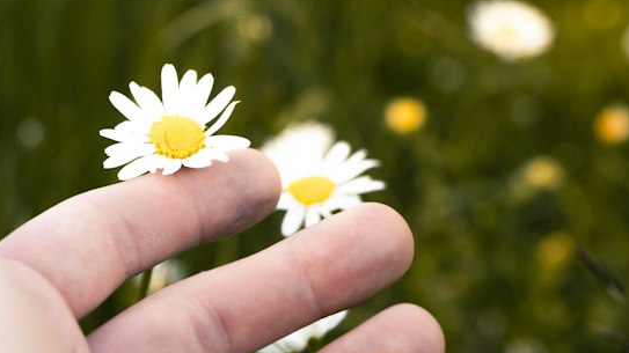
Exceeds 60 mm in width: the white daisy at x=169, y=125?
1) No
2) Yes
1) No

